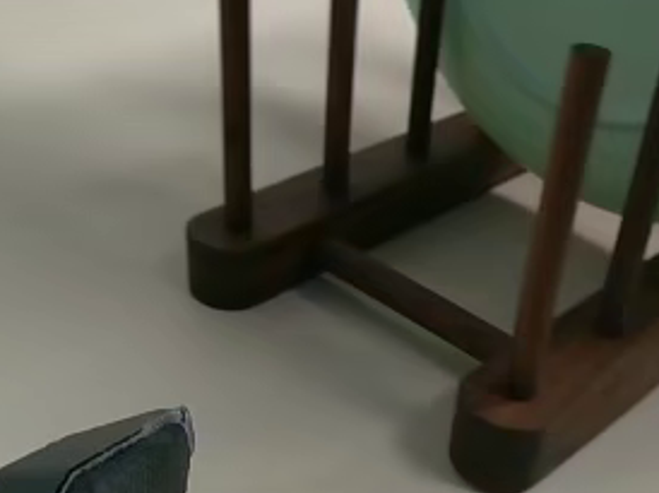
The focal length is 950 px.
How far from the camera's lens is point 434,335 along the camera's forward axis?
251 mm

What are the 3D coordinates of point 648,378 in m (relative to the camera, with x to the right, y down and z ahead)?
(0.080, 0.033, 0.231)

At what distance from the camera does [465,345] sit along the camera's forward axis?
23.4cm

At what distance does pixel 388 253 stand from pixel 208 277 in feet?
0.198

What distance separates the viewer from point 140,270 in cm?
26.4

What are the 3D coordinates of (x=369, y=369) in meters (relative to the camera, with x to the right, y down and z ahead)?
(0.010, 0.031, 0.234)

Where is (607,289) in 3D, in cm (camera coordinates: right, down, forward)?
(6.7, 1.0, 22.6)

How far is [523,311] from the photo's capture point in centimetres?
19.9

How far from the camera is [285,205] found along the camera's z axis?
0.273m

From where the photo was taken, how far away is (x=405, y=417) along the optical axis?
219mm

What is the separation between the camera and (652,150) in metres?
0.207

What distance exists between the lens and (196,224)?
26.1cm

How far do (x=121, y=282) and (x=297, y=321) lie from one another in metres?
0.047

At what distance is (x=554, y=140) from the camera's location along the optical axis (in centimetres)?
18.3
